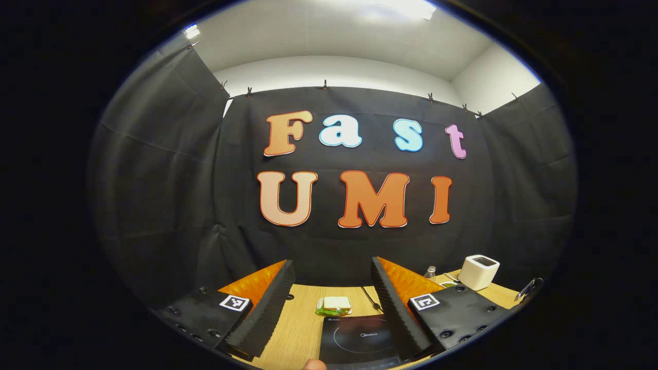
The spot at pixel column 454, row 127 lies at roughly 83.2 centimetres from the camera.
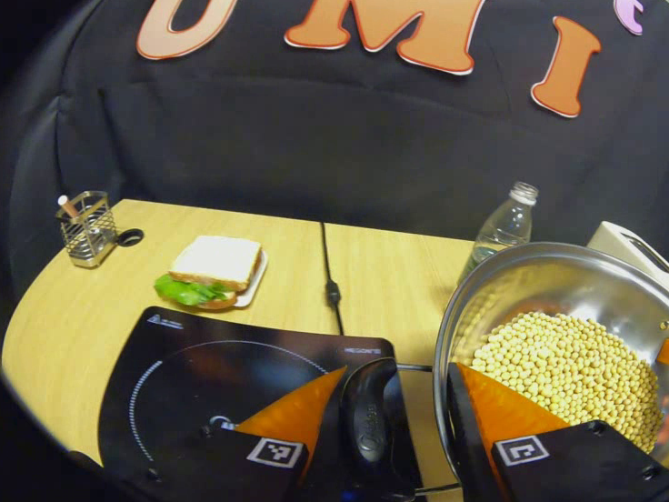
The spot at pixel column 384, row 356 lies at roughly 24.7 centimetres from the camera.
